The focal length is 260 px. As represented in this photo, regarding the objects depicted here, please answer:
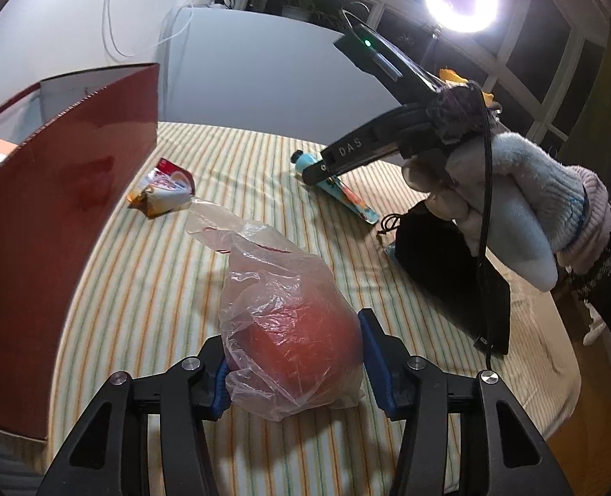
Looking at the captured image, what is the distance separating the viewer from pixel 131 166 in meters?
0.191

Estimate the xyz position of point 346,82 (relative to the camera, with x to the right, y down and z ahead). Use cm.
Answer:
(10.8, -43.4, 56.5)

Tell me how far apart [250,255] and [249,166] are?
0.180 m

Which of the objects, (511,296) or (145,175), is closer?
(145,175)

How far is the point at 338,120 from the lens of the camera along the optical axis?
0.647 metres

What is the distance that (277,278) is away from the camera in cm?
10.3

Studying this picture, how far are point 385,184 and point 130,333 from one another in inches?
12.79

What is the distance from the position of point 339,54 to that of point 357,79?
85mm

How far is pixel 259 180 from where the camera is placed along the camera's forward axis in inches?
9.77

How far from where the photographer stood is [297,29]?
454 mm

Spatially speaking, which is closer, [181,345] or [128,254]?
[181,345]

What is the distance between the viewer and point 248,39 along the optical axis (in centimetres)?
46.3

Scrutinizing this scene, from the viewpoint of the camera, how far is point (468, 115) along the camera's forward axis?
0.346 feet

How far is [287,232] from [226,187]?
7.6cm

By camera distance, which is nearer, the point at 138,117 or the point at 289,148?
the point at 138,117

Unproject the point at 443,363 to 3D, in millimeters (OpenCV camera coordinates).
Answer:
(105, 89, 161)

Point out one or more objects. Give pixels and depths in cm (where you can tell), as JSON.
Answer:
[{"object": "black pouch", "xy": [446, 279], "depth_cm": 19.2}, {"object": "crumpled snack packet", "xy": [165, 190], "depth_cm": 17.8}, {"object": "red box", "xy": [59, 220]}]

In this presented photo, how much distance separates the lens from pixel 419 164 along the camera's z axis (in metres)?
0.165
